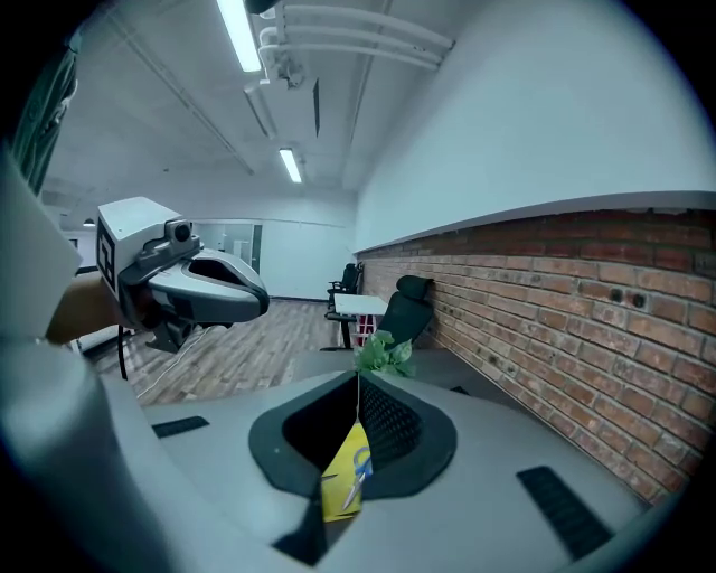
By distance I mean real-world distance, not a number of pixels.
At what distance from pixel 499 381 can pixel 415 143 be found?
5.406ft

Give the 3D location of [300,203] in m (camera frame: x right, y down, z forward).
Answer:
(-1.583, -2.207, 3.895)

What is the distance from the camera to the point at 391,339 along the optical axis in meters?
0.490

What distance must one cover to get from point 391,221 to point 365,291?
1.697 m

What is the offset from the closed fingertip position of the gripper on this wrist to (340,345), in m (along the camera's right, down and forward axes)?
(-0.297, 0.729, 2.181)

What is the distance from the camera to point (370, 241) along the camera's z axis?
7.758 ft

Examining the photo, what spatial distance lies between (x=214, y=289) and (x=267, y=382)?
169.0 centimetres

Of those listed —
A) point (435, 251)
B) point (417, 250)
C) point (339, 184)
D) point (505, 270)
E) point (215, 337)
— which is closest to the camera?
point (505, 270)

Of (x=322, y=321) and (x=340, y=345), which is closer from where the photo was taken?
(x=340, y=345)

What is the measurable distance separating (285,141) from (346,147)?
1020 mm

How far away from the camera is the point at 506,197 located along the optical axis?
43.4 cm

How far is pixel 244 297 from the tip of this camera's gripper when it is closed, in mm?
100

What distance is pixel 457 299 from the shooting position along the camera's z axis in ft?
2.839

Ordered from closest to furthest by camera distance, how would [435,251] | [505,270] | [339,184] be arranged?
[505,270]
[435,251]
[339,184]

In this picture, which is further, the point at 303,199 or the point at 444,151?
the point at 303,199

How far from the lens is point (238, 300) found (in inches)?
4.61

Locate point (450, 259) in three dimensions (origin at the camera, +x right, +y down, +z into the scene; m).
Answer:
(0.529, -0.183, 0.942)

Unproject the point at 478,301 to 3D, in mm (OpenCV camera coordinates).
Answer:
(556, 58, 718)

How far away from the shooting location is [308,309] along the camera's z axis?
377.5cm

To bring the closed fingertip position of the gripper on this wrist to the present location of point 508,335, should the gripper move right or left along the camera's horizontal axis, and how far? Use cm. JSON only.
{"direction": "right", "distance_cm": 58.8}

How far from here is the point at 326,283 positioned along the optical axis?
14.262 ft

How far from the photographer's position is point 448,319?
920 millimetres

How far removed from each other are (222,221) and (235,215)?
473 millimetres

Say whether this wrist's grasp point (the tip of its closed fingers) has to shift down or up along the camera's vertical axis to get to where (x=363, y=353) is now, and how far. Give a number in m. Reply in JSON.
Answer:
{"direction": "down", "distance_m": 0.118}

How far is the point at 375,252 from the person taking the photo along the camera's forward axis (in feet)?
8.672

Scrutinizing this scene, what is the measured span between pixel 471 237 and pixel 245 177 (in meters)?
5.257

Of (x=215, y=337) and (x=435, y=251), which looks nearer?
(x=435, y=251)
